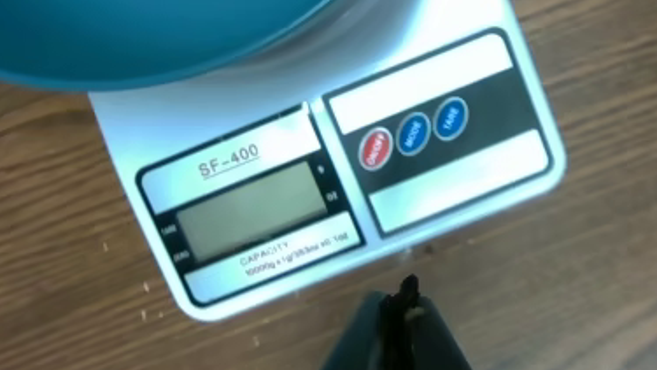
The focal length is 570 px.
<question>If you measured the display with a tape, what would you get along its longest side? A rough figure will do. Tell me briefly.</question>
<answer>Estimated 5 centimetres.</answer>
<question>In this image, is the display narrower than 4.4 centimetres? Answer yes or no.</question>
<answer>yes</answer>
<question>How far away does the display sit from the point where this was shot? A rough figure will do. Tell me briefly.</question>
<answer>20 centimetres, roughly.</answer>
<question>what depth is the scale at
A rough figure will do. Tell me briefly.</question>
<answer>About 20 centimetres from the camera.</answer>
